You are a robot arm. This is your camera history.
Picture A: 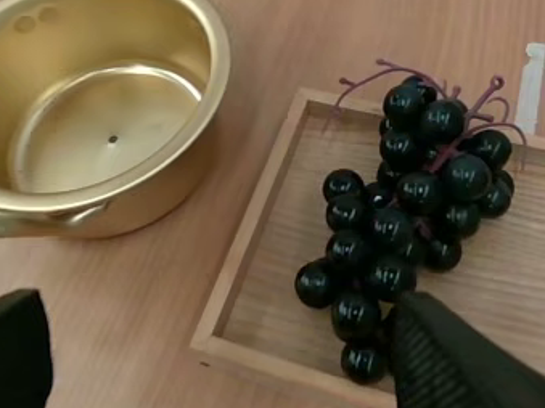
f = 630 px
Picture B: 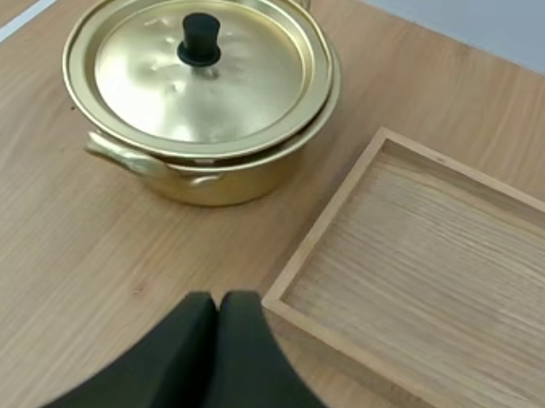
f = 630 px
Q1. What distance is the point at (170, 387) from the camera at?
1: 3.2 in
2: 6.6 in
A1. 1

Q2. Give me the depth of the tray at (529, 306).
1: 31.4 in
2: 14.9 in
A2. 2

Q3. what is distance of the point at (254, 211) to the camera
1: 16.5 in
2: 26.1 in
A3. 1

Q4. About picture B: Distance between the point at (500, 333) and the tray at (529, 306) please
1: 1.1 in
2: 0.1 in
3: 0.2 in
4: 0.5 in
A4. 1

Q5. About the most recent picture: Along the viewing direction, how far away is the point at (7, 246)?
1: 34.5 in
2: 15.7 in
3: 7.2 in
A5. 2

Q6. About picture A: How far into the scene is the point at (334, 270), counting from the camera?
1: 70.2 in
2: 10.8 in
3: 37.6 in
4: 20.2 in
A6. 2

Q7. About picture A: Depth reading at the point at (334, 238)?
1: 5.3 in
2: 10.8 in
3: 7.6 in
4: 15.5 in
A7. 2

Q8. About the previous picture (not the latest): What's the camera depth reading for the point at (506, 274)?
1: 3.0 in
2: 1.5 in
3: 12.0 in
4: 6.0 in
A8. 3

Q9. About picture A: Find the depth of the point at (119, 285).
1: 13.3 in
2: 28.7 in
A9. 1

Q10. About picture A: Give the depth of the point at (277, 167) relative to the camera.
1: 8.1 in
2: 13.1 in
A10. 2

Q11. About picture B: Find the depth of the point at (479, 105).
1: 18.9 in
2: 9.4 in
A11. 1

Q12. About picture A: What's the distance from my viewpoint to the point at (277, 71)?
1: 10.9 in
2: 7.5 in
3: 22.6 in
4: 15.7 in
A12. 4

